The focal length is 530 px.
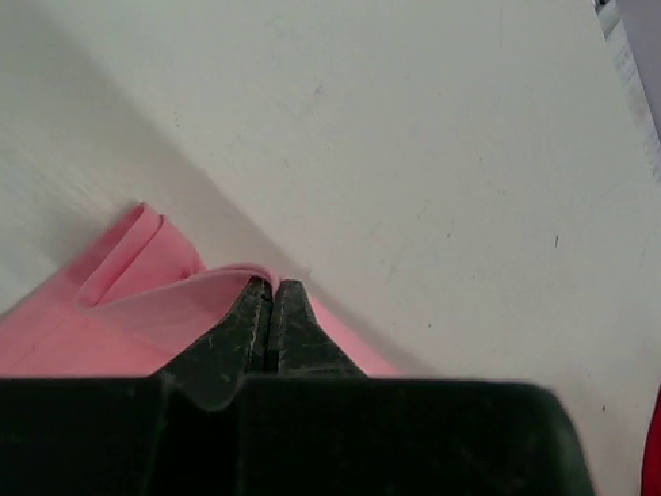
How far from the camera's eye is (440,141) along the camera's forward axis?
0.354 meters

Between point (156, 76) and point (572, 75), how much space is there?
361mm

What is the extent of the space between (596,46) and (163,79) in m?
0.399

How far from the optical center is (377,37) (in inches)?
12.22

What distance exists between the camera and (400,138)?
1.086ft

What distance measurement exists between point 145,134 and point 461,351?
269mm

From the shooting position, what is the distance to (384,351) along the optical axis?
34.1 centimetres

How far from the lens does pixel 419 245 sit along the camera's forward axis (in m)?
0.352

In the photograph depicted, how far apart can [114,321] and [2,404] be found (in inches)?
7.93

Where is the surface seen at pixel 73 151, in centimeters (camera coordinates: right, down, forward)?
(-10.6, -4.0, 21.2)

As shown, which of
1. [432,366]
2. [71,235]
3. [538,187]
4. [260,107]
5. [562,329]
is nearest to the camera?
[71,235]

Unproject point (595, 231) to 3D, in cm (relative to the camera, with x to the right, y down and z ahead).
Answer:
(24.2, -1.6, 50.1)

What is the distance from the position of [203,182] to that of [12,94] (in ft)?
0.288

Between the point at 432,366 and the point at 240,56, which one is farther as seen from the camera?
the point at 432,366

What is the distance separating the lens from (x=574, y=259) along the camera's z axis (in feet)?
1.583

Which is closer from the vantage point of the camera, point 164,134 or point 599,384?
point 164,134

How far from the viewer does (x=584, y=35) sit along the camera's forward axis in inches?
17.90

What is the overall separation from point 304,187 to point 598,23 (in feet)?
1.126

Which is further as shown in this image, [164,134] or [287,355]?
[164,134]

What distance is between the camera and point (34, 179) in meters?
0.204

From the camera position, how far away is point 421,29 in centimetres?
33.3

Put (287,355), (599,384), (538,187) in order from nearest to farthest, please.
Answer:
1. (287,355)
2. (538,187)
3. (599,384)

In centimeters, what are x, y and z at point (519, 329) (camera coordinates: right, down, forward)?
(15.1, 6.5, 43.8)
